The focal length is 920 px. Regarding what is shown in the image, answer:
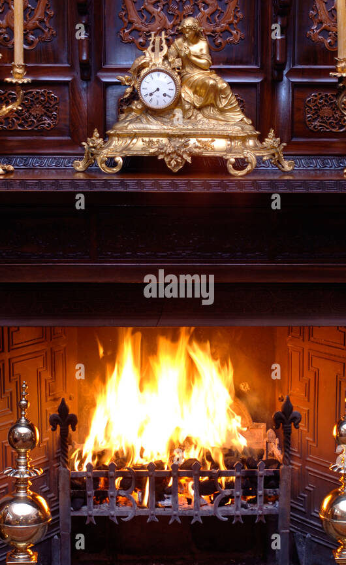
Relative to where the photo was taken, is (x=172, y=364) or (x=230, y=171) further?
(x=172, y=364)

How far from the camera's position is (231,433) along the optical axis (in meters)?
3.59

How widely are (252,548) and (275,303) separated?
117cm

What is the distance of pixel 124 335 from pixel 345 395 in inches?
35.0

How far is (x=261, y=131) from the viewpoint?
123 inches

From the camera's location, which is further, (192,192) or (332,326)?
(332,326)

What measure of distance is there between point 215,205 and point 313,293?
0.48 m

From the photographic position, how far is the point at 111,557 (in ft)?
11.9

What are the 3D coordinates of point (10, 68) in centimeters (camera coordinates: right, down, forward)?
(-54, -71, 309)

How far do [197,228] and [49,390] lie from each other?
1090mm

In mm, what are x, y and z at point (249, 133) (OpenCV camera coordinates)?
(240, -464, 2895)

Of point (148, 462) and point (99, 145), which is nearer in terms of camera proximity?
point (99, 145)

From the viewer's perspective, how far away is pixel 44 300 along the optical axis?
3.01 m

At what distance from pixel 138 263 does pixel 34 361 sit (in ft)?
2.76

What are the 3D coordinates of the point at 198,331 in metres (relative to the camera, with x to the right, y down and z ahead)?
(0.10, 0.20, 3.66)

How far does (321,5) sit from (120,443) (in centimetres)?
175

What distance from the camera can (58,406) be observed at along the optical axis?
3.48 m

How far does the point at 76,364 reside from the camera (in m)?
3.71

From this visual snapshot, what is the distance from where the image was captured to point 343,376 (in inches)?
134

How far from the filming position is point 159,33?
311 cm

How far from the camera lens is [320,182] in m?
2.74
